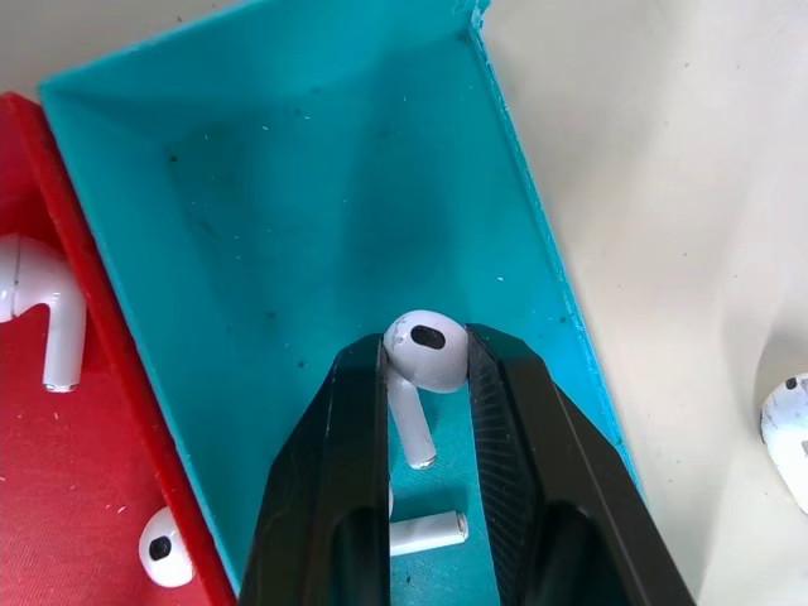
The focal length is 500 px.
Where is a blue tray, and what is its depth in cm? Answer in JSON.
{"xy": [298, 171], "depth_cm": 12.7}
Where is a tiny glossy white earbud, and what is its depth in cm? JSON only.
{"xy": [424, 341], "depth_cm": 9.7}
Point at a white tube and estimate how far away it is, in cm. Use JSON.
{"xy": [445, 529], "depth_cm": 12.1}
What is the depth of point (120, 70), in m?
0.089
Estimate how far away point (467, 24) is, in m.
0.121
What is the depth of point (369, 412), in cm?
7.0
